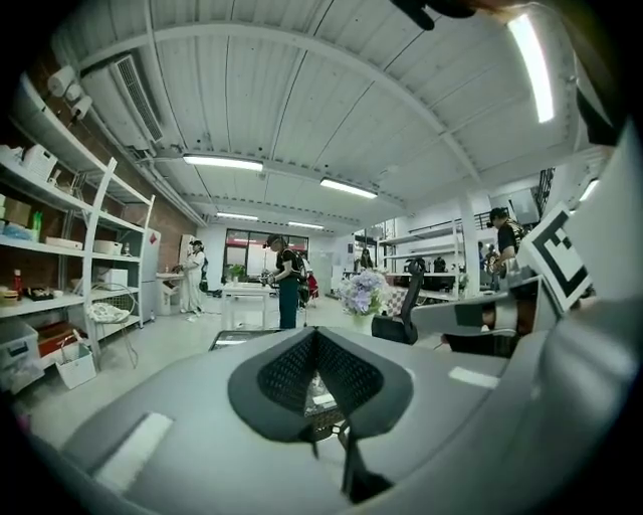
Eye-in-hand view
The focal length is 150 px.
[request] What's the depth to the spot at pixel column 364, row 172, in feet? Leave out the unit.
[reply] 8.8
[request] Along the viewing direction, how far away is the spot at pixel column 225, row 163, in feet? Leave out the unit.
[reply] 6.1
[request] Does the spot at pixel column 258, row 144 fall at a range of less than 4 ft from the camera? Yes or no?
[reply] No
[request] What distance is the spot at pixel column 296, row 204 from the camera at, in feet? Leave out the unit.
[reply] 14.2
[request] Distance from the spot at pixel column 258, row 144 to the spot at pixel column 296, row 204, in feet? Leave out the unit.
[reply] 7.7
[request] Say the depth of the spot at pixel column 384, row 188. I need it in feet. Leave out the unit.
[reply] 10.5
